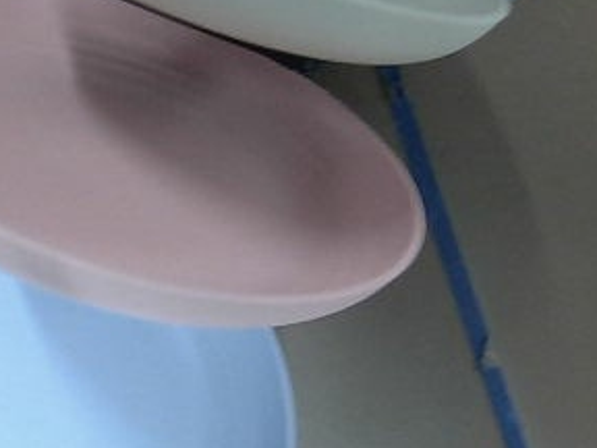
> Looking at this photo, what's the depth of the spot at pixel (11, 422)?
A. 37 cm
B. 25 cm
C. 55 cm
A
> Let me know whether the spot at pixel (581, 144) is farther from the camera than 20 cm.
A. No
B. Yes
B
> The spot at pixel (465, 235) is how far from the camera?
A. 23 cm
B. 74 cm
C. 135 cm
D. 41 cm
D
